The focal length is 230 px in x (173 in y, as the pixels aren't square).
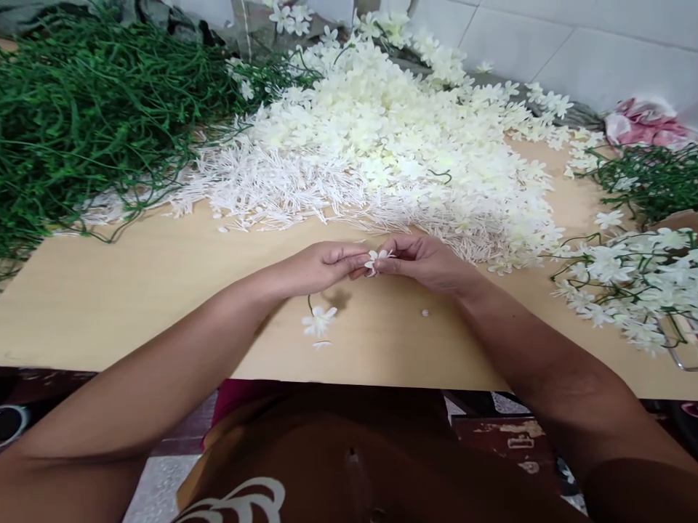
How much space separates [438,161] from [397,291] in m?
0.244

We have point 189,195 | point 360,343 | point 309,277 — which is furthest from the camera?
point 189,195

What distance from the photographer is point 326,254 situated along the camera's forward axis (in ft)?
0.665

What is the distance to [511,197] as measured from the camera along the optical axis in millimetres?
323

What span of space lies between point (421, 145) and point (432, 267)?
0.245 m

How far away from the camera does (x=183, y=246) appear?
0.265 m

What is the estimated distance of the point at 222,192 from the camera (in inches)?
11.14

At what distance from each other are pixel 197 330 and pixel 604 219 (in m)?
0.536

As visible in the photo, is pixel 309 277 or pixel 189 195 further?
pixel 189 195

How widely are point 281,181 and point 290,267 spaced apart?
168 mm

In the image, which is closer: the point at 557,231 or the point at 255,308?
the point at 255,308

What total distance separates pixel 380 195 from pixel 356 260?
0.449 feet

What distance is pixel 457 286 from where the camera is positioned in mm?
210

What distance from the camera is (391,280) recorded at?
0.860ft

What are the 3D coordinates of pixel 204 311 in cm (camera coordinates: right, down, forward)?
(-11.4, 5.3, 19.0)

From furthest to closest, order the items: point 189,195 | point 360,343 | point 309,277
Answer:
point 189,195 > point 360,343 > point 309,277

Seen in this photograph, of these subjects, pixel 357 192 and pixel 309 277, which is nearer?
pixel 309 277

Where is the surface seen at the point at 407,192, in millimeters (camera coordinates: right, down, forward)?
(75, -116, 288)

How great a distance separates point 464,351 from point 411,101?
17.04 inches

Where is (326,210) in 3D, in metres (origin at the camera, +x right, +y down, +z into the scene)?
(-0.028, -0.086, 0.297)

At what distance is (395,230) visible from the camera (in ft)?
0.940

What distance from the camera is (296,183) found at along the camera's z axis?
0.296 m

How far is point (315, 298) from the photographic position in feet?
0.822
